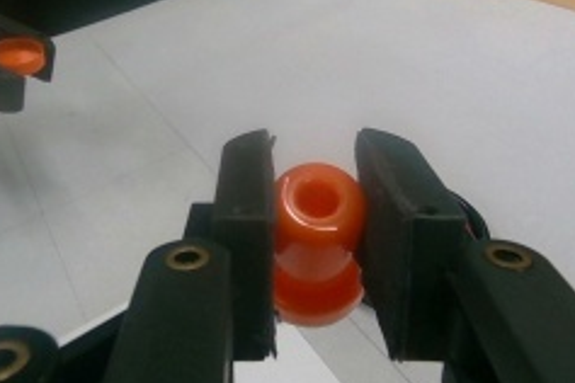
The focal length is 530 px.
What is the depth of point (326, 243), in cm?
9.0
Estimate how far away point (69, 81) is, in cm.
41.8
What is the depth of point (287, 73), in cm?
38.0
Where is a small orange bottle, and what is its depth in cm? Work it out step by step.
Position in the image: (321, 199)
Edges: (317, 326), (322, 164)
Size in the image = sqrt((322 - 317)^2 + (326 - 164)^2) = 162 px
Actual size: about 3.0 cm
Distance = focal length * actual size / size in the image = 530 * 3.0 / 162 = 9.8 cm
